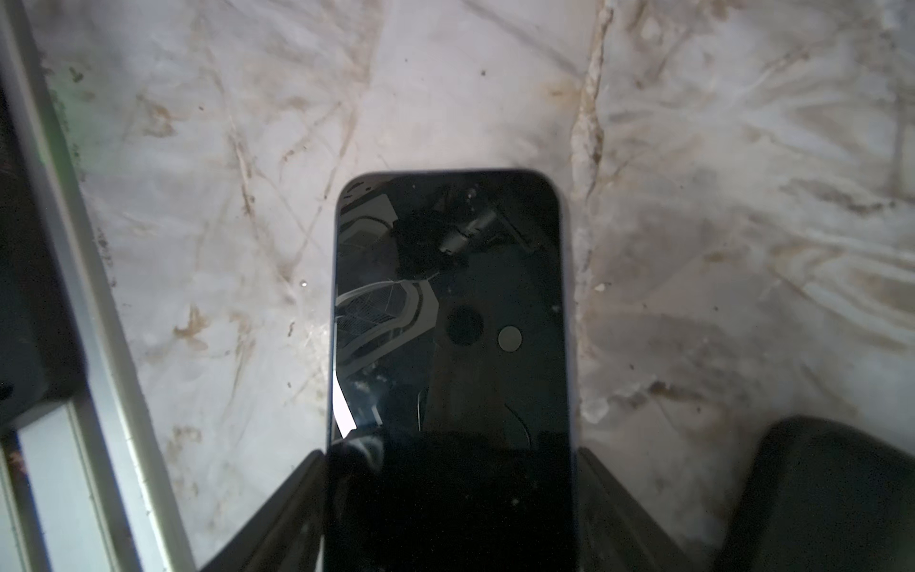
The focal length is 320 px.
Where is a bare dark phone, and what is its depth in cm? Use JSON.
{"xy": [452, 481], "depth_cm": 9.5}
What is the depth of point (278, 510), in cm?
7.0
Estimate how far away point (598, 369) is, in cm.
10.1
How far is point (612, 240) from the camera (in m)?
0.106
